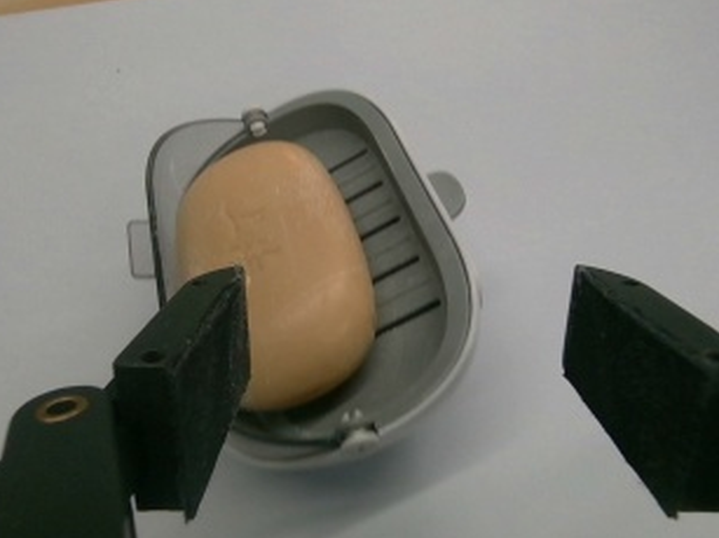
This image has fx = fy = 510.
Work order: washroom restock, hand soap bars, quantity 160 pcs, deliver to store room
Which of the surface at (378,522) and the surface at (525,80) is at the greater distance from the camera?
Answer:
The surface at (525,80), I'd say.
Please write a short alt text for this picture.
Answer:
A gripper's black jaws on either side of a view of a bar of soap in an open dish.
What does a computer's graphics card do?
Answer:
It processes images and video so they can be shown on a display.
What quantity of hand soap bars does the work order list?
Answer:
160 pcs
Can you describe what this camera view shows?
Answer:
An orange bar of soap rests in a grey soap dish with dark slots in its base, on a pale surface. The black jaws of a gripper reach in from the left and right, and the left one overlaps part of the soap.
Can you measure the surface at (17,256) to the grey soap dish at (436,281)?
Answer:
Somewhere around 0.168 m.
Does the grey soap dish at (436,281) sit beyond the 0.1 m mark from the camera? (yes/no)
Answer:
yes
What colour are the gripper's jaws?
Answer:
Black
